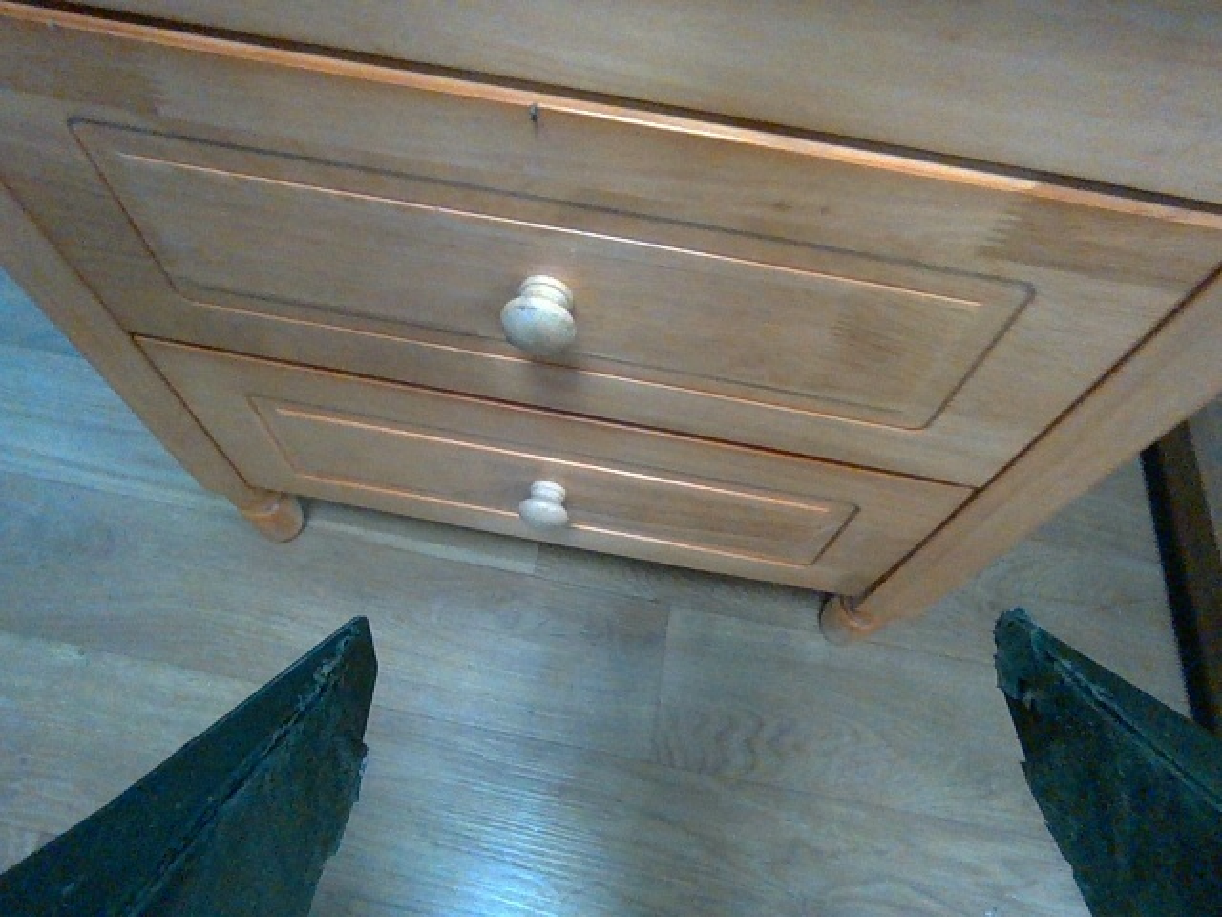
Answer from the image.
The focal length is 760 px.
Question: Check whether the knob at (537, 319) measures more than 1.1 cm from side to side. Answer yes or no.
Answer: yes

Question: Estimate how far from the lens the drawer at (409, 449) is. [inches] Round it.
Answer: 15 in

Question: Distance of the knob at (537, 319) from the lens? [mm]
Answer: 242 mm

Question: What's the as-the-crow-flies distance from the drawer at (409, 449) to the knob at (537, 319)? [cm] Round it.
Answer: 16 cm

